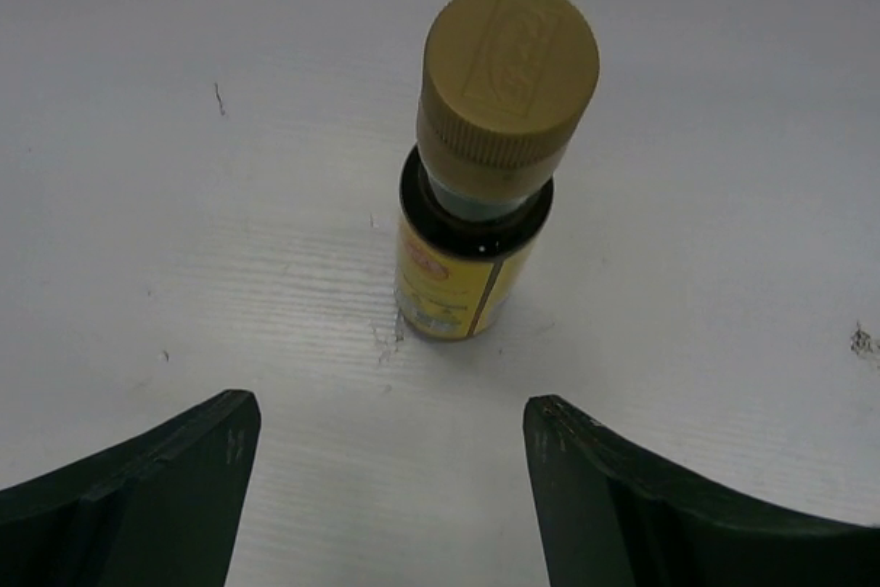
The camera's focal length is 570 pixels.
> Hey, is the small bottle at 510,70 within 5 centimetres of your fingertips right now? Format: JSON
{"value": false}
